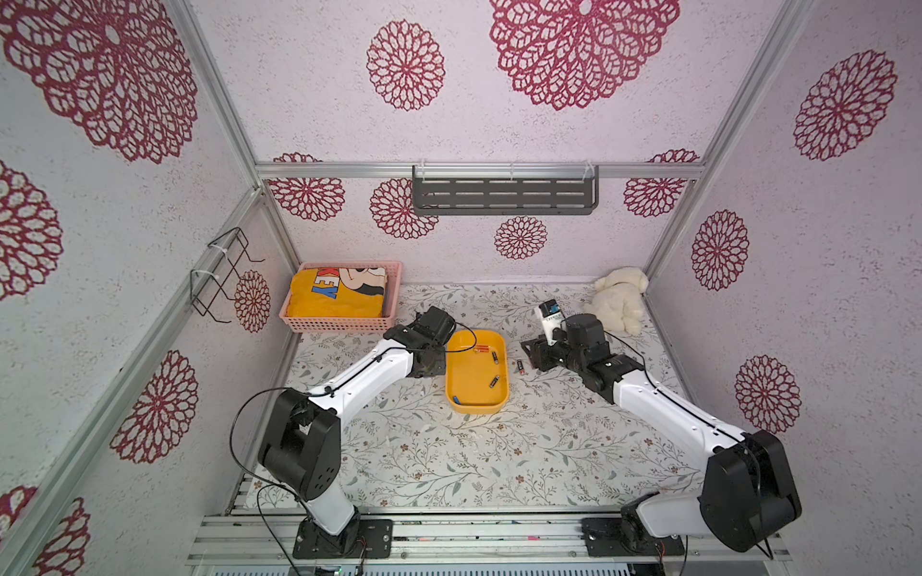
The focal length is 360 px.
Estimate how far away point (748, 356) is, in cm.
84.3
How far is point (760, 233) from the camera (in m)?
0.81
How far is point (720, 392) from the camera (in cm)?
93.0
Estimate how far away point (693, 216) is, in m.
1.04
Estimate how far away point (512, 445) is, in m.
0.89
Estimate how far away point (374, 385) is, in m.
0.54
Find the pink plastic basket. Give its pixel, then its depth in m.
(322, 296), 1.089 m
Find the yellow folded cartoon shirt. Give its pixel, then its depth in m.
(359, 292), 1.126 m
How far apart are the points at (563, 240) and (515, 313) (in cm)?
28.2
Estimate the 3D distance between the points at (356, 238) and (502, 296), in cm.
51.5
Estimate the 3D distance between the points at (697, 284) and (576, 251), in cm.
36.0
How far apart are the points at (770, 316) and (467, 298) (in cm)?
78.3
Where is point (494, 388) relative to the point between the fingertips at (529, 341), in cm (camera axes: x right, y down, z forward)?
-7.2, 13.8, 12.3
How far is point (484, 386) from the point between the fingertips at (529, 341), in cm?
21.0
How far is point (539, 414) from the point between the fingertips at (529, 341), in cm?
21.8
